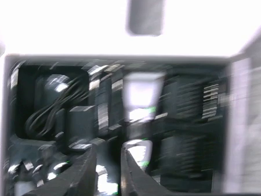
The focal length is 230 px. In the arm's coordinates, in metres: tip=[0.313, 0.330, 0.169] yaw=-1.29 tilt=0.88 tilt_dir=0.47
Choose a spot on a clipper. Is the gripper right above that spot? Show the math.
Clipper: pixel (139, 102)
Going straight down, the gripper lands at: (133, 142)
Error right in the image ≈ 0.007 m
Error up in the image ≈ 0.045 m
Image right, in the arm's axes = (cos(yaw), sin(yaw)) = (cos(-1.29), sin(-1.29)) = (0.277, -0.961)
Image up, in the arm's axes = (-sin(yaw), cos(yaw)) = (0.961, 0.277)
Move = error right * image right + error up * image up = 0.007 * (0.277, -0.961) + 0.045 * (0.961, 0.277) = (0.045, 0.006) m
Target = tip + move = (0.313, 0.330) + (0.045, 0.006) = (0.358, 0.336) m
Length of the move = sqrt(0.045^2 + 0.006^2) = 0.045 m
Lined up (within 0.02 m)? 0.045 >= 0.02, so no
